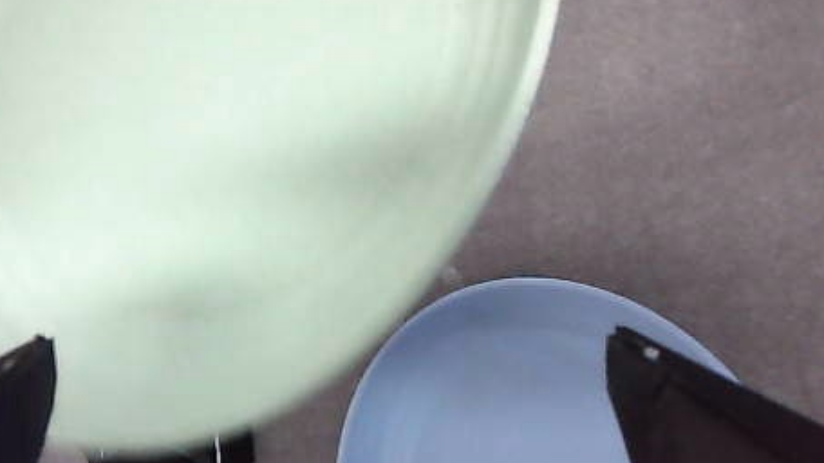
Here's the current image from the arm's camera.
**What sign is the green plate at pixel (221, 9)'s horizontal offset from centre if rightward counts as positive, positive or negative?**
Negative.

**In a horizontally flipped, selfie-style version of this photo, is the green plate at pixel (221, 9) on the right or left?**
Right.

